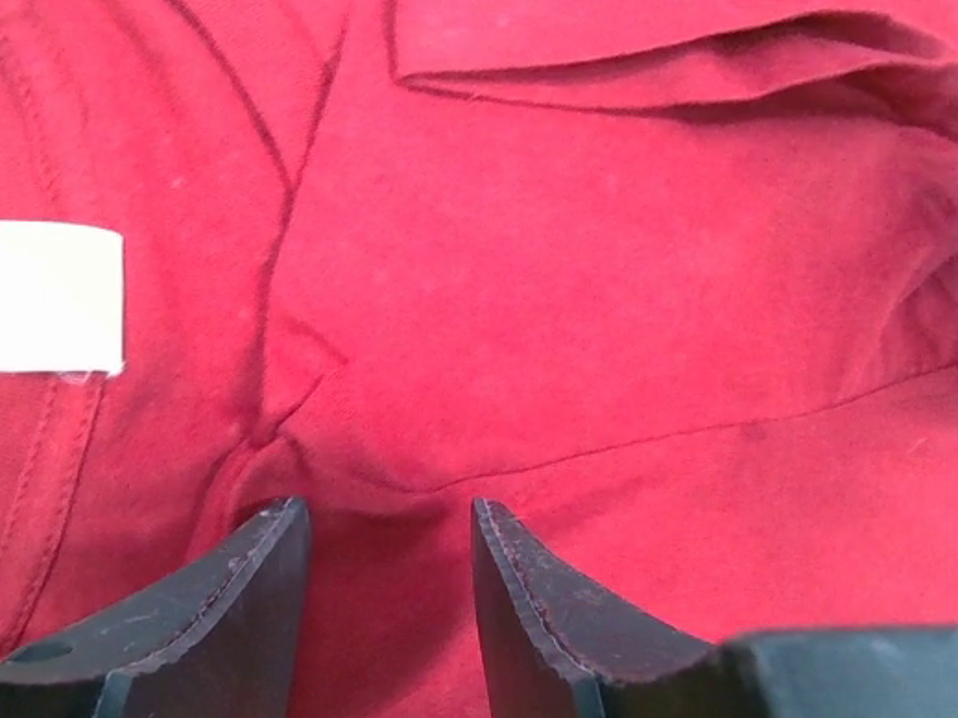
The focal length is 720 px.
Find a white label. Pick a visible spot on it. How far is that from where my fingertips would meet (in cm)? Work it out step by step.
Where the fingertips would meet: at (388, 513), depth ≈ 14.9 cm
White label: at (56, 275), depth ≈ 14.0 cm
Forward = object depth - fingertip depth = 14.0 - 14.9 = -0.9 cm
Right of the fingertips ≈ -6.5 cm
Down from the fingertips ≈ -4.7 cm
Total distance = sqrt(forward^2 + right^2 + down^2) = sqrt((-0.9)^2 + (-6.5)^2 + (-4.7)^2) = 8.1 cm
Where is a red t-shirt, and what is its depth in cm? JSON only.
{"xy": [630, 263], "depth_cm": 18.2}
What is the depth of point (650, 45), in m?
0.176
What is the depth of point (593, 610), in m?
0.087
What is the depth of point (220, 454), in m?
0.154
